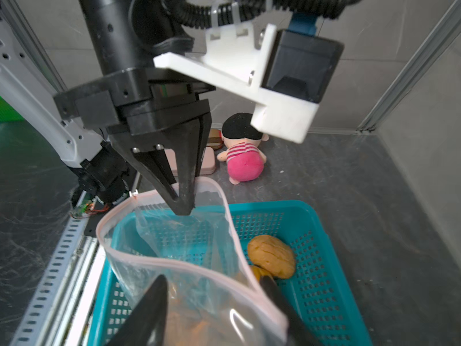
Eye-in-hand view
Q: For moving the basket at (x=317, y=291) to the plush doll, state the direction in the image: up or down.
A: up
Q: Which way in the image, up or down, should the robot move the potato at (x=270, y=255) to put it at the plush doll?
A: up
Q: If the fingers spread to 0.1 m, is the potato too wide for them? Write 1 for yes and 0 for no.
A: 0
Q: Seen from the wrist camera, is moving the basket at (x=317, y=291) toward the plush doll a move to the right or to the left?
A: left
Q: is the basket at (x=317, y=291) closer to the camera than the plush doll or farther? one word please
A: closer
